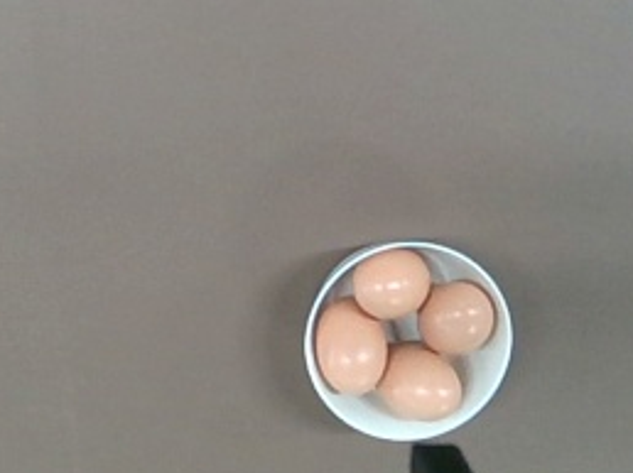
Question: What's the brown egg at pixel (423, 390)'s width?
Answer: Approximately 4.3 cm.

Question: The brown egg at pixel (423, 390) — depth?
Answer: Close to 52.4 cm.

